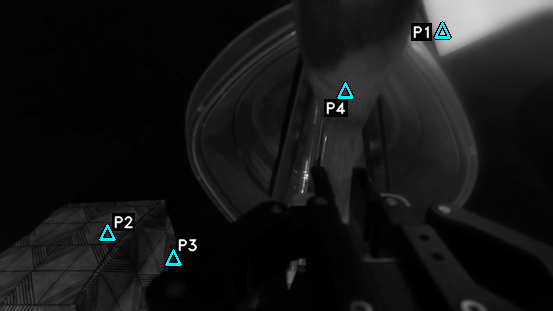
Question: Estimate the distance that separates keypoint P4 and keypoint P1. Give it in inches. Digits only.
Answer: 5.7

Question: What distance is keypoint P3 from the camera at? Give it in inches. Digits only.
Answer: 13.1

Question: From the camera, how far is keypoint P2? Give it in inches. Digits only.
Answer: 10.8

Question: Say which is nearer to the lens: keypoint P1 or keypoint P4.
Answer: keypoint P4

